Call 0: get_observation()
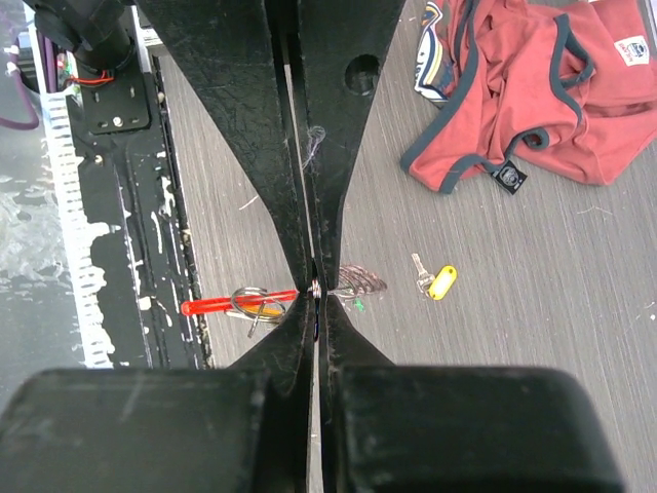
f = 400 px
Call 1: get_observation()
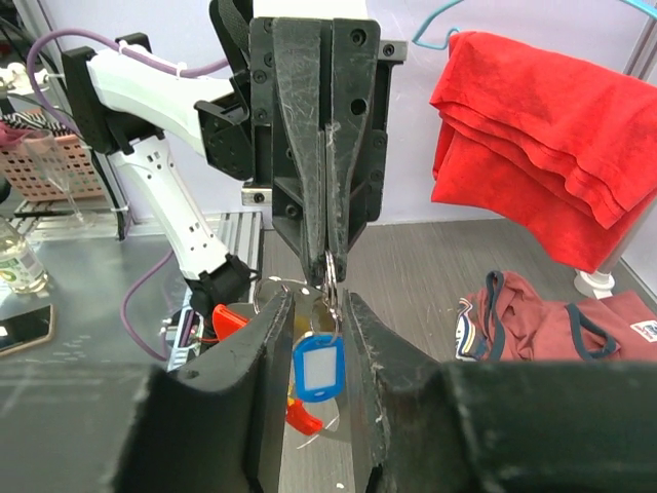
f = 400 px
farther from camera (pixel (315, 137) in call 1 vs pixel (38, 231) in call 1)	pixel (38, 231) in call 1
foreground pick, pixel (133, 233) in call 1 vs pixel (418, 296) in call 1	pixel (418, 296) in call 1
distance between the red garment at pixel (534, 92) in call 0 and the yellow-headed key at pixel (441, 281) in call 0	26.5 centimeters
